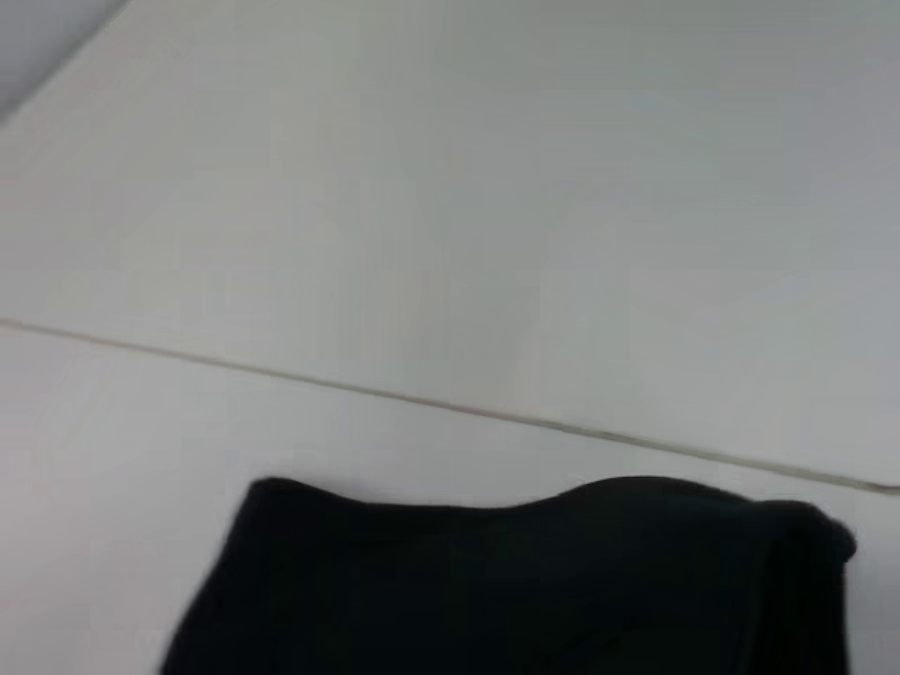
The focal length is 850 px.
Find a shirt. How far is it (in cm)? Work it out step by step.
Location: (521, 582)
Edge pixels: (208, 575), (845, 575)
Apparent size = 845 − 208 = 637 px
Actual size ≈ 26.4 cm
Depth = focal length × actual size ÷ apparent size = 850 × 26.4 ÷ 637 = 35.2 cm
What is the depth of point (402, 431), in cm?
41.5
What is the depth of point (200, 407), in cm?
45.7
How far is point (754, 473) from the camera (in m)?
0.36
